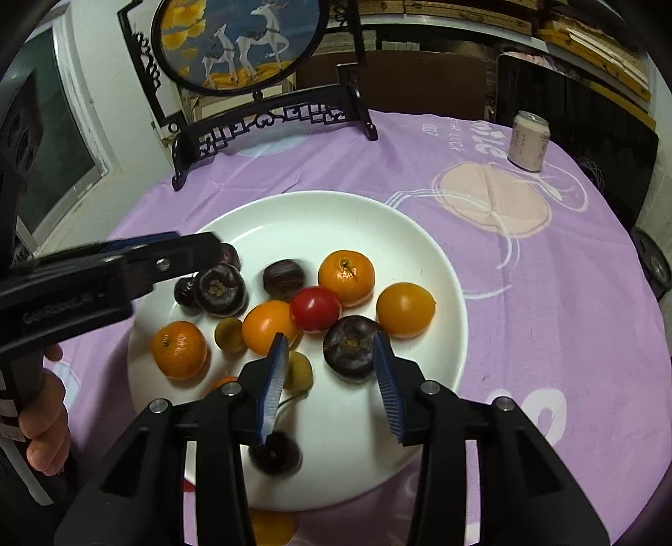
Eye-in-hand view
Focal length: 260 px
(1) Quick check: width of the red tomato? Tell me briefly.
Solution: Around 3.0 cm across.
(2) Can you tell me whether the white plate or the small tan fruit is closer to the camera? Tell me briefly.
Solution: It's the small tan fruit.
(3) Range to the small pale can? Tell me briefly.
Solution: That's 26.8 cm.
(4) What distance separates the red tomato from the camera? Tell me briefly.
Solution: The camera is 15.0 cm from the red tomato.
